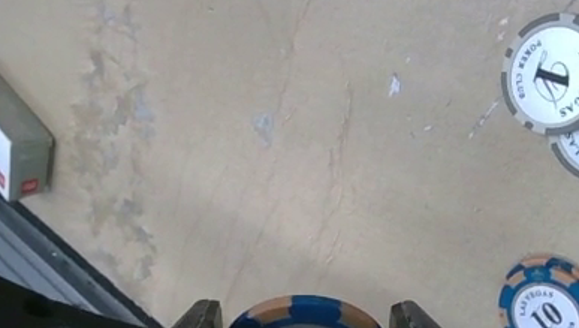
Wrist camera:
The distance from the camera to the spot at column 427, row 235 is 27.5 cm.
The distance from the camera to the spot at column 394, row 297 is 29.5 cm.
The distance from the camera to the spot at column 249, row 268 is 36.8 cm.
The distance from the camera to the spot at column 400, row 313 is 12.8 cm.
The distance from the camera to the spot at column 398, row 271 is 29.0 cm.
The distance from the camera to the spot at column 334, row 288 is 32.3 cm.
